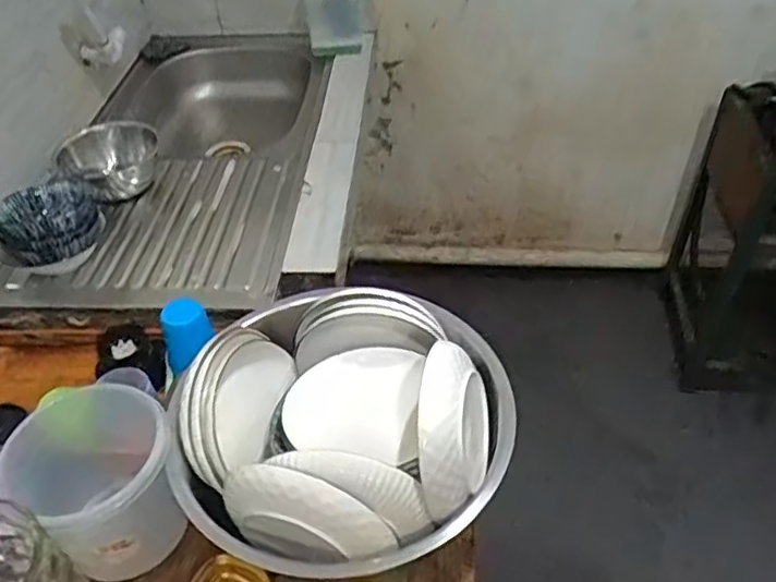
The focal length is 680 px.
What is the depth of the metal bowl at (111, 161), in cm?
120.8
